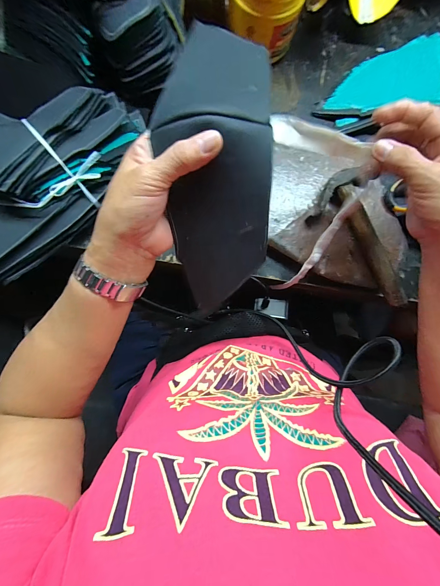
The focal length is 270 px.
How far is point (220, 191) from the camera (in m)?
0.20
